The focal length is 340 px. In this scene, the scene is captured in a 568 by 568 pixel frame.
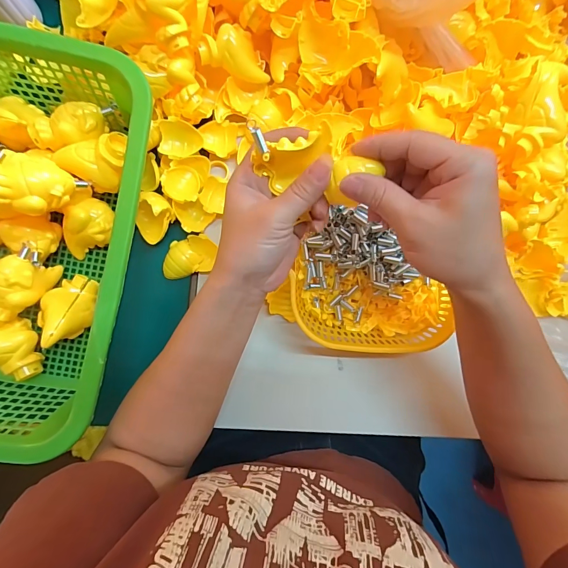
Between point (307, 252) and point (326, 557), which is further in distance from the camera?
point (307, 252)

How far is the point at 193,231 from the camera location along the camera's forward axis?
36.3 cm

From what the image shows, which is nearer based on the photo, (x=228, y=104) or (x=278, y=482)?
(x=278, y=482)

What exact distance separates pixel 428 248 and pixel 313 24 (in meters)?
0.27

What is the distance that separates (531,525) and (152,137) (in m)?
0.48

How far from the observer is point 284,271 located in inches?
10.87

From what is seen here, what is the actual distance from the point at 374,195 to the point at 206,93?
260 millimetres

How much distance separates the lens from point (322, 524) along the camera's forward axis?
270 millimetres

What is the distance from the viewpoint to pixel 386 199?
0.21 metres

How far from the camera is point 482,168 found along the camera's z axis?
195 millimetres

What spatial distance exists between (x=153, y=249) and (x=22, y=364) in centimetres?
16.6

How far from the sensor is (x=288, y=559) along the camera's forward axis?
0.748 ft

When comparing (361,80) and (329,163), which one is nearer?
(329,163)

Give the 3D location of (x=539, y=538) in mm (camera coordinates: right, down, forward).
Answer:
(199, 198, 265)

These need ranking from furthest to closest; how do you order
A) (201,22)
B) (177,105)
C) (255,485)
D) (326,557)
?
(177,105), (201,22), (255,485), (326,557)

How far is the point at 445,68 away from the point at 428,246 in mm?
270

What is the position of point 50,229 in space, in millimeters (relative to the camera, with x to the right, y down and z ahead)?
(-233, -54, 339)

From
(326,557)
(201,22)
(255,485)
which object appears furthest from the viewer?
(201,22)

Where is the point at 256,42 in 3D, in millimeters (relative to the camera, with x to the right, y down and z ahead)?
(-29, -256, 360)

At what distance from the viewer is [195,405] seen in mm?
299

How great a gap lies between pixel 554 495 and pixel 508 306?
0.549ft

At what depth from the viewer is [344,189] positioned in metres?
0.22

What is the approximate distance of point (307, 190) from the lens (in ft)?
0.77
